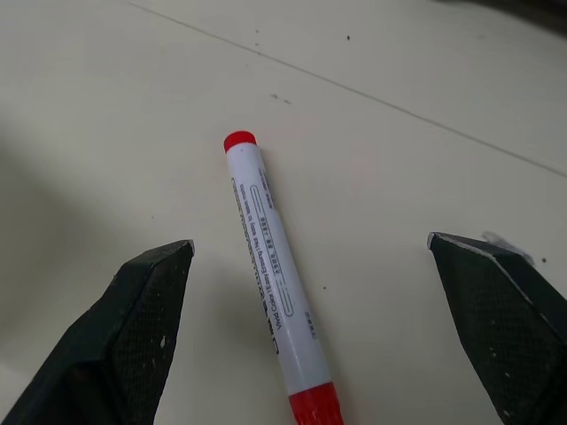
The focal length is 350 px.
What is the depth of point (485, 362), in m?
0.075
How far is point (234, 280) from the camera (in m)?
0.128
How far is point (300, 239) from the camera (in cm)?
13.7
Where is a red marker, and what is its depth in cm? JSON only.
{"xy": [269, 282], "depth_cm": 11.7}
